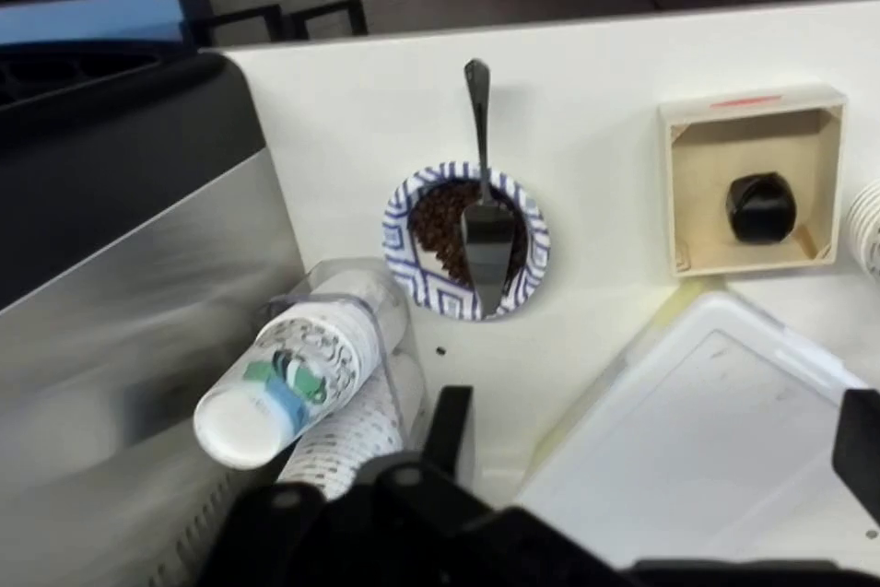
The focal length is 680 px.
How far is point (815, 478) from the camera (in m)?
0.609
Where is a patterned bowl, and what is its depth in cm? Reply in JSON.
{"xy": [433, 287], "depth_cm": 69.0}
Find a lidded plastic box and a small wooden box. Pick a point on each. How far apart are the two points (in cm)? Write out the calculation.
Lidded plastic box: at (687, 425), depth ~ 60.2 cm
Small wooden box: at (700, 182), depth ~ 61.0 cm
Offset in the image plane ~ 21.8 cm
Depth offset = 61.0 - 60.2 = 0.8 cm
Distance = sqrt(offset in the image plane**2 + depth offset**2) = sqrt(21.8**2 + 0.8**2) = 21.8 cm
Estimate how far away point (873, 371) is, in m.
0.704
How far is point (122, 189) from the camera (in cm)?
46.0
